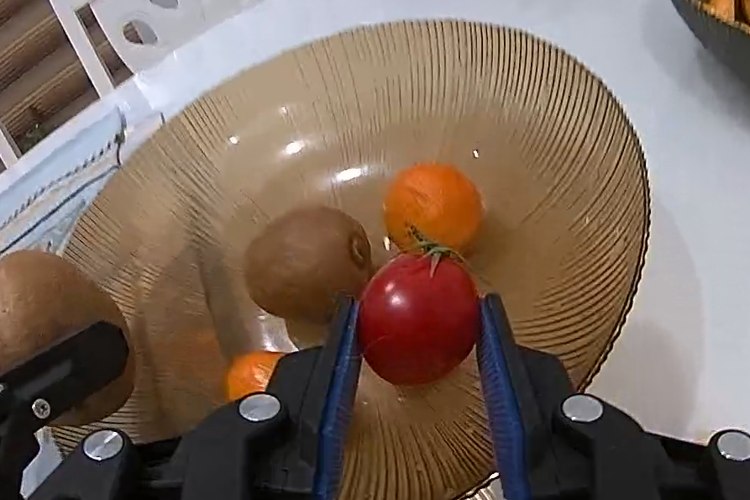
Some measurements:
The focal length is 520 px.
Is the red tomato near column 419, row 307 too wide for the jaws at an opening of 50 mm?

No.

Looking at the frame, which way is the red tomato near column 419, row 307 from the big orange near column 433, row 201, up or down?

Down.

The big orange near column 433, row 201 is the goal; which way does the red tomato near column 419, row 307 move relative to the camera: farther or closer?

Farther.

